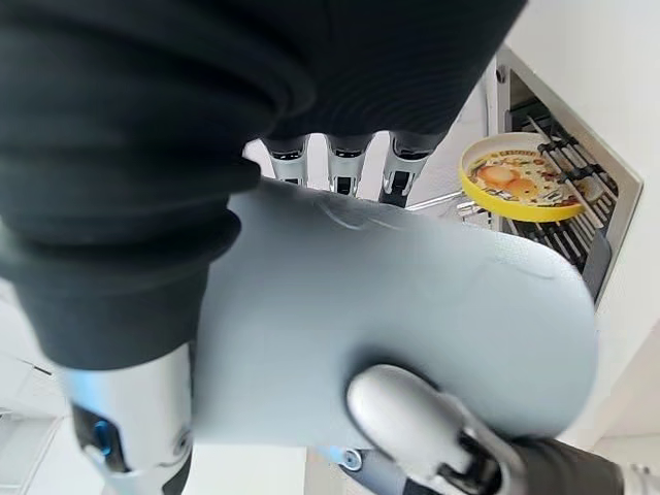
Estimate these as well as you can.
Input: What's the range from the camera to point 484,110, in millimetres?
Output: about 729 mm
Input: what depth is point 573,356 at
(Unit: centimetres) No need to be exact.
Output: about 12 cm
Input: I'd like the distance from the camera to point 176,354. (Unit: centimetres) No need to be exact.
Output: about 7 cm
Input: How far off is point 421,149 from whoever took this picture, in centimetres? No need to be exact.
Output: about 12 cm
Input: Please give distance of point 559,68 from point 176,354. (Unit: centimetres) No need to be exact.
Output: about 49 cm
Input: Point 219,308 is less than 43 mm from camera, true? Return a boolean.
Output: false
